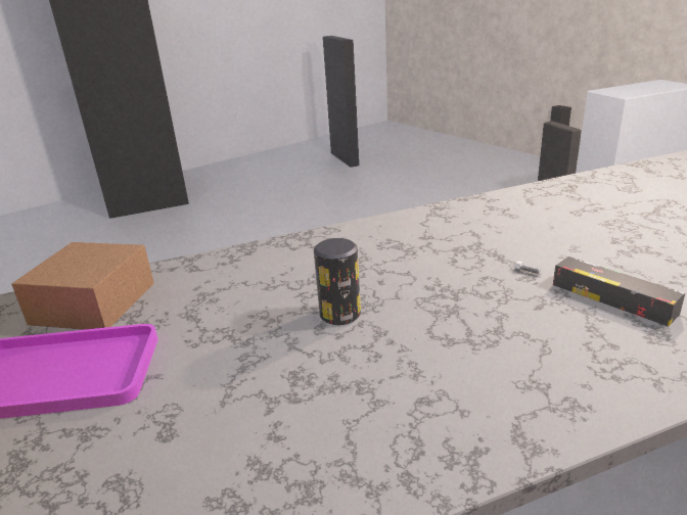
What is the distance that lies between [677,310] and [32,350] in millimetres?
960

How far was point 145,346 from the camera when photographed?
796 millimetres

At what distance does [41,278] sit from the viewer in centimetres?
87.6

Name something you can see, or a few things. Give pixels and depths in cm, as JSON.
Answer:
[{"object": "tray", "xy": [50, 374], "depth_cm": 77.9}, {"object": "can", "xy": [337, 280], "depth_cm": 80.9}, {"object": "box", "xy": [620, 290], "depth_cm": 83.1}]

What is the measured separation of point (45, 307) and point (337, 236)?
0.546 metres

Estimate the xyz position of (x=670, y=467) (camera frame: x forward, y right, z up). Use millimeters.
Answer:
(1363, 810, -521)

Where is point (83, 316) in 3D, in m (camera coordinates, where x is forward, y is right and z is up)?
(0.868, -0.411, -0.093)

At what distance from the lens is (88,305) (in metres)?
0.855

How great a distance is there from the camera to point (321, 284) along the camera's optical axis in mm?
824

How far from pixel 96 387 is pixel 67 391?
0.037 m

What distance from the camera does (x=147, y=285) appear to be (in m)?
0.983

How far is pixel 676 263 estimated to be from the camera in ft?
3.144

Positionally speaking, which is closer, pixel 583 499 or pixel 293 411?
pixel 293 411

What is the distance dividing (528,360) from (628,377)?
0.123m

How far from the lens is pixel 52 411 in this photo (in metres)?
0.710

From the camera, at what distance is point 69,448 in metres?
0.655

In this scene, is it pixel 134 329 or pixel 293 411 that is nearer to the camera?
pixel 293 411
